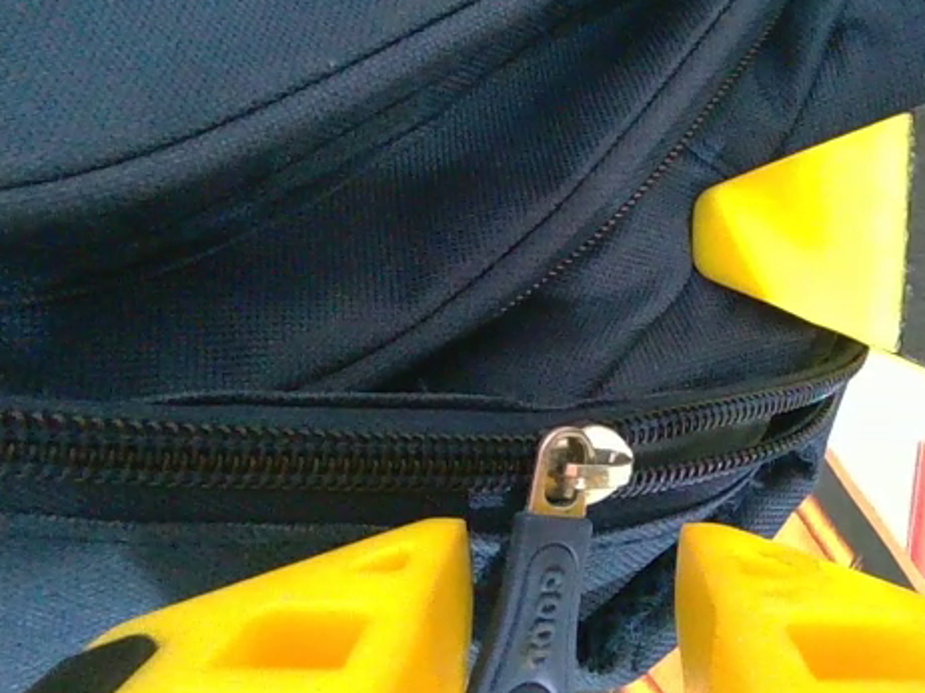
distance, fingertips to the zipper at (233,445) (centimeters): 4.2
